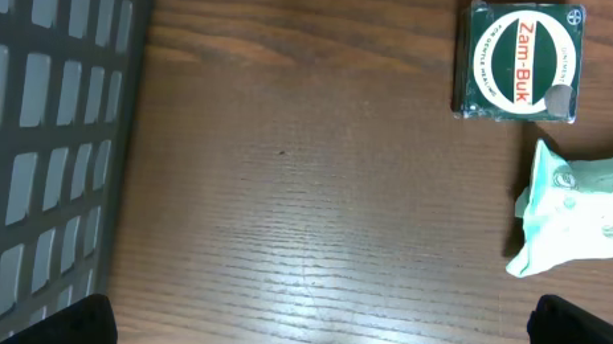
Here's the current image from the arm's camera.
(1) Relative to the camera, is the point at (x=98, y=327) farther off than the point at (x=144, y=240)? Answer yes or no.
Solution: no
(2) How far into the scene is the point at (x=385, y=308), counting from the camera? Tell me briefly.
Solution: Around 10.9 inches.
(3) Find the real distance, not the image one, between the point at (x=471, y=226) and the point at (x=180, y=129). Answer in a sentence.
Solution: That's roughly 7.6 inches.
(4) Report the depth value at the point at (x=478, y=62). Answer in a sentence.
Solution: The depth is 9.1 inches.
